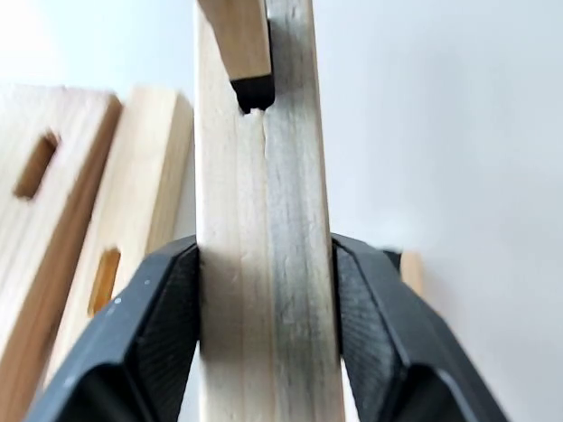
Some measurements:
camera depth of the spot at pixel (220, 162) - 9.0 centimetres
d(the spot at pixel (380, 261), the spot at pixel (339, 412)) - 4.4 centimetres
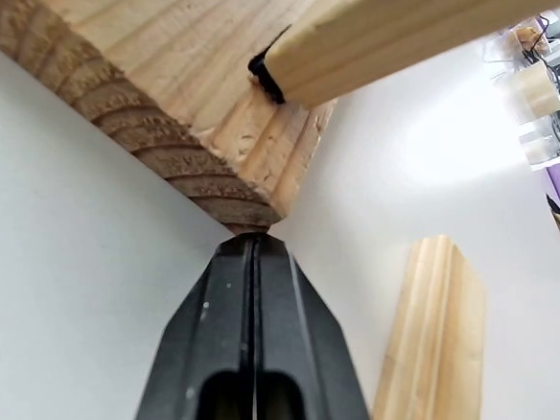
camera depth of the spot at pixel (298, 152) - 9.3 centimetres
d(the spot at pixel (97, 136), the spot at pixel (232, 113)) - 3.7 centimetres
